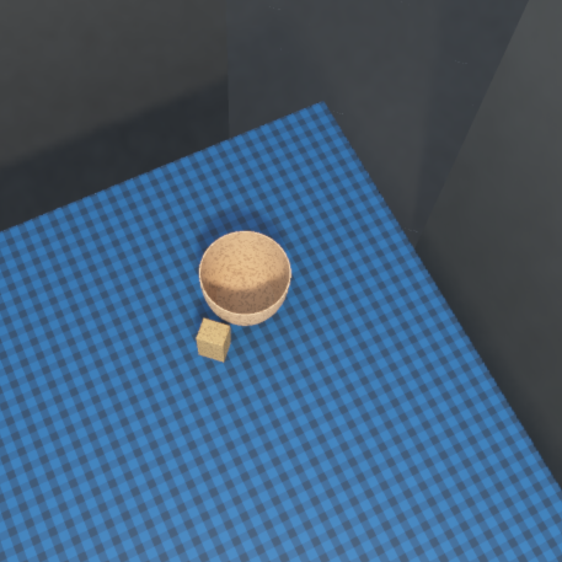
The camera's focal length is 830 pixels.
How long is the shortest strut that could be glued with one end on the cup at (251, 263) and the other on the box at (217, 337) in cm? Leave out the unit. 0.9
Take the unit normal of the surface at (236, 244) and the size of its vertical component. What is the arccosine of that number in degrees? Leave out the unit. 84
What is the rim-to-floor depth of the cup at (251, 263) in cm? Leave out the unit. 6.7
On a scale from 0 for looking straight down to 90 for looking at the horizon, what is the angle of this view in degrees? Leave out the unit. 23
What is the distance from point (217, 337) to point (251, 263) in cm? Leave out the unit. 11.8
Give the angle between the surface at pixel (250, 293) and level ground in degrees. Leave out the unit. 0
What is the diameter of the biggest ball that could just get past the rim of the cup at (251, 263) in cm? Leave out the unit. 9.3
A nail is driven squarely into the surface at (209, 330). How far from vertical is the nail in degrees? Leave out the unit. 0
